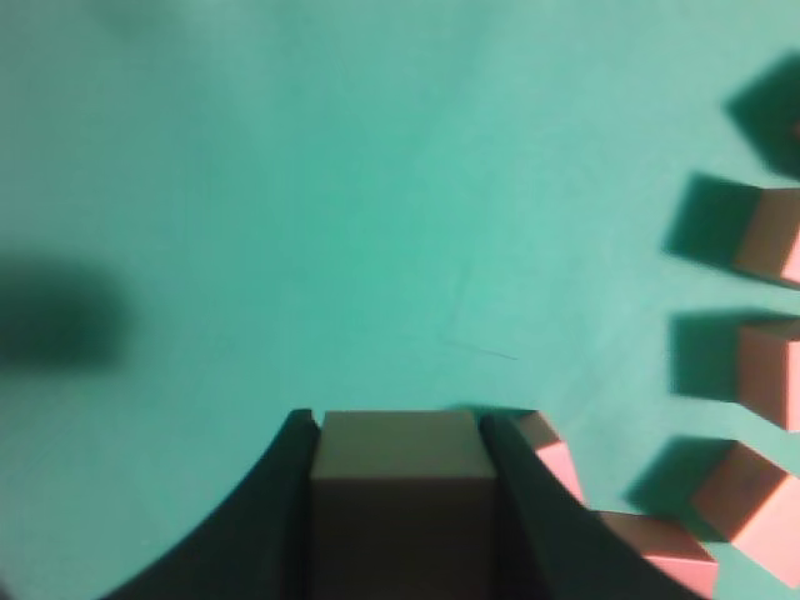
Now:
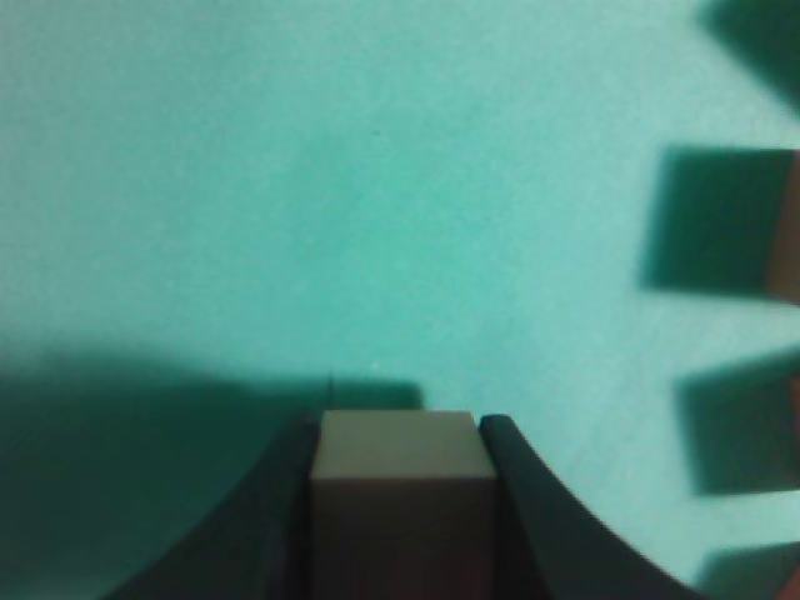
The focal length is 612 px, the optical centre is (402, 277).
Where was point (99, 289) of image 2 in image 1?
[347, 182]
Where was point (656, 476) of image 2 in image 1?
[650, 377]
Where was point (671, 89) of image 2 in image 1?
[700, 140]
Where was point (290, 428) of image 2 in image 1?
on the gripper
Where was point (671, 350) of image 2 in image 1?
[674, 295]
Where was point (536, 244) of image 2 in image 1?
[607, 212]
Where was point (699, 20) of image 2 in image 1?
[721, 105]
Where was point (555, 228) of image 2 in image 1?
[620, 205]
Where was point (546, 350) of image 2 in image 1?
[600, 279]
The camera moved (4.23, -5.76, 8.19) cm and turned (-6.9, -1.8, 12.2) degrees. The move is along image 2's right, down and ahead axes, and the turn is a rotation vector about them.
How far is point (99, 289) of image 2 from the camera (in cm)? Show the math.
In image 1: (347, 182)
Lens distortion: small
Corrected for the turn = (347, 182) rotated by (6.9, 1.8, -12.2) degrees = (338, 118)
Disparity in x = 338 - 99 = 239 px
Pixels from centre = 338 - 402 = -64 px
Depth = (focal length * move right - pixels from centre * move ahead) / disparity = (612 * 4.23 - (-64) * 8.19) / 239 = (2588.76 - (-524.16)) / 239 = 3112.92 / 239 = 13.0 cm
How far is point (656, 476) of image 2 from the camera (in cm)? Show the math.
In image 1: (650, 377)
Lens distortion: small
Corrected for the turn = (650, 377) rotated by (6.9, 1.8, -12.2) degrees = (679, 247)
Disparity in y = 247 - 476 = -229 px
Pixels from centre = 247 - 277 = -30 px
Depth = (focal length * move down - pixels from centre * move ahead) / disparity = (612 * (-5.76) - (-30) * 8.19) / (-229) = (-3525.12 - (-245.7)) / (-229) = -3279.42 / (-229) = 14.3 cm
